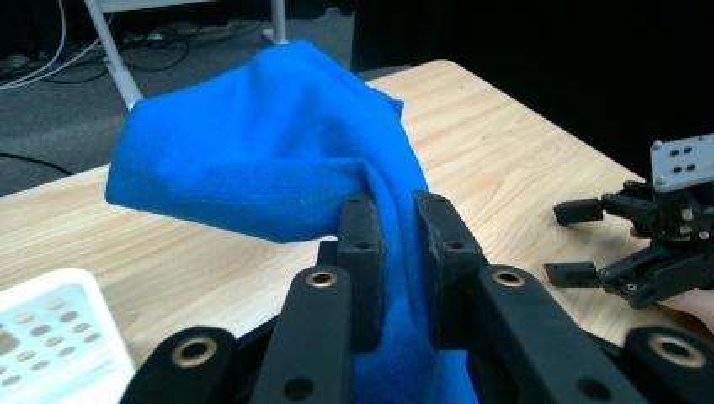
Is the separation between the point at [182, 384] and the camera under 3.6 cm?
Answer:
No
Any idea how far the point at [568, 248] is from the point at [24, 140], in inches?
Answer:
62
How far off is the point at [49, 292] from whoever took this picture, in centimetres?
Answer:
20
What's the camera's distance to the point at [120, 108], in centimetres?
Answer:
136
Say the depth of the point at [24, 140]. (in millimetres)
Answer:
1199
